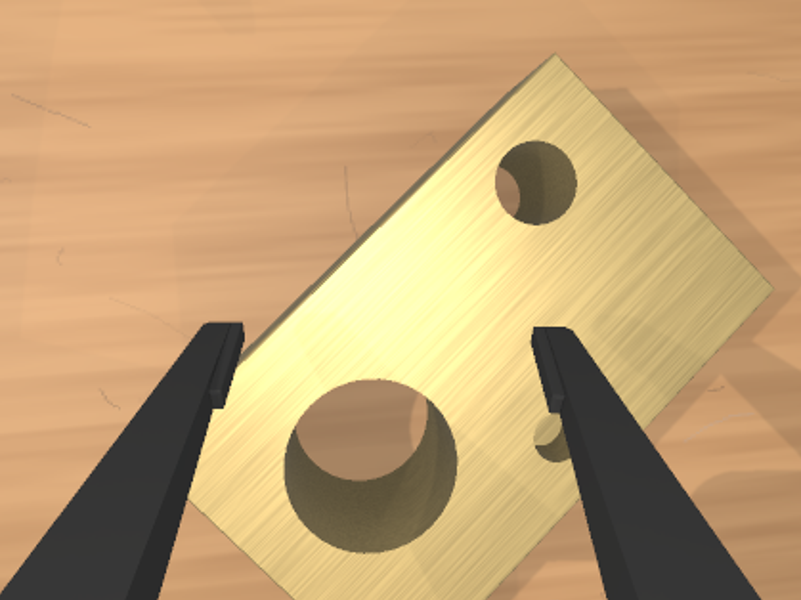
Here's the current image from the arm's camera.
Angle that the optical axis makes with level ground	82 degrees
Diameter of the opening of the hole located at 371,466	0.038 m
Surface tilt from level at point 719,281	0 degrees
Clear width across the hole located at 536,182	0.019 m
